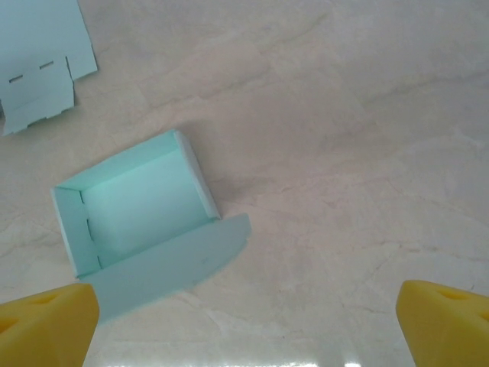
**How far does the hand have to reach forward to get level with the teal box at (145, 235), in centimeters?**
20.8 cm more.

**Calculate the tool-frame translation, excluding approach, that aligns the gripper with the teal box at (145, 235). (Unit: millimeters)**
The gripper should go 110 mm to the left and 127 mm down.

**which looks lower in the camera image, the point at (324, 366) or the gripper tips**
In the camera image, the point at (324, 366) appears lower than the gripper tips.

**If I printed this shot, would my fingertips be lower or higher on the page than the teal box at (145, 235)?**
The fingertips are lower in the shot.

